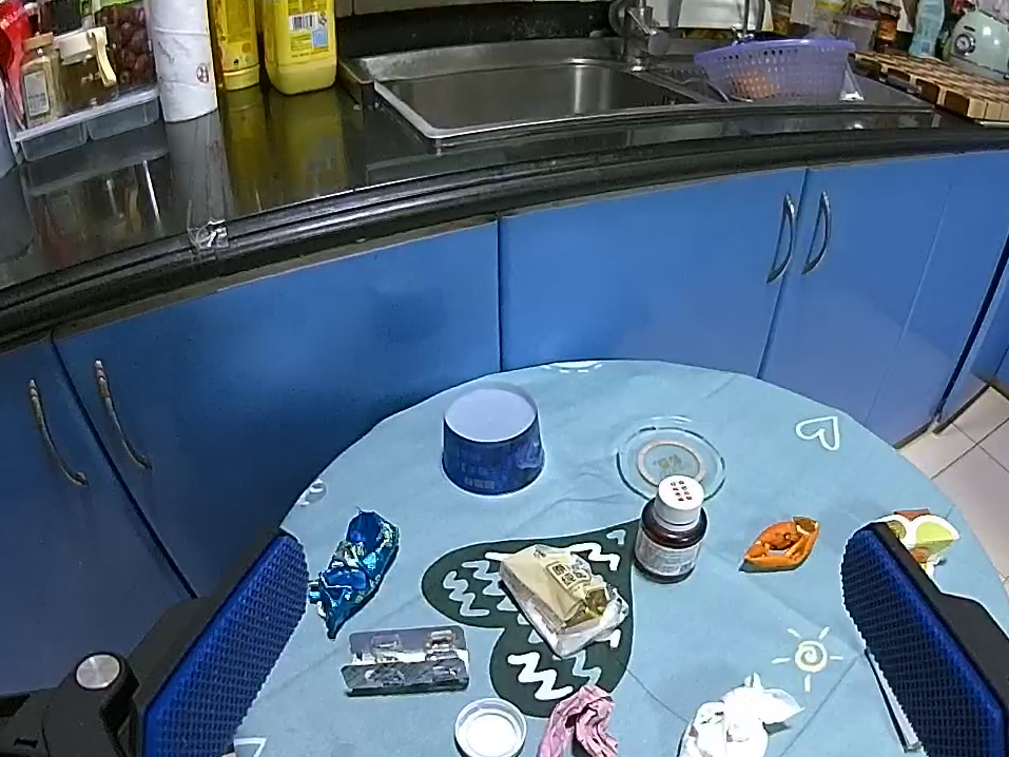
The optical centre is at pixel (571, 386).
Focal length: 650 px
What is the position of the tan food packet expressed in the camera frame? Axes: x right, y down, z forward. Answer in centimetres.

(-0.4, 14.5, 37.9)

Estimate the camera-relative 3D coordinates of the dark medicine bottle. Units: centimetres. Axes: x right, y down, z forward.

(6.2, 10.8, 39.8)

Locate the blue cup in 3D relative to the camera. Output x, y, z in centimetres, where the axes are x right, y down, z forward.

(-5.7, 5.8, 45.4)

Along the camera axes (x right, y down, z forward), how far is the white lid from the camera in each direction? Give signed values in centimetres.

(-4.8, 21.4, 32.7)

